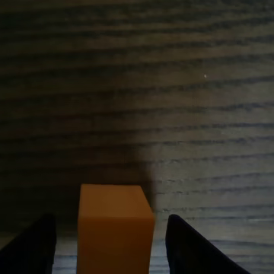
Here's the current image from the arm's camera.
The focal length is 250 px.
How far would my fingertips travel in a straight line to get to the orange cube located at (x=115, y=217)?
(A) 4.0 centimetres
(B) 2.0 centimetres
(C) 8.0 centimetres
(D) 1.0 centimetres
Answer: B
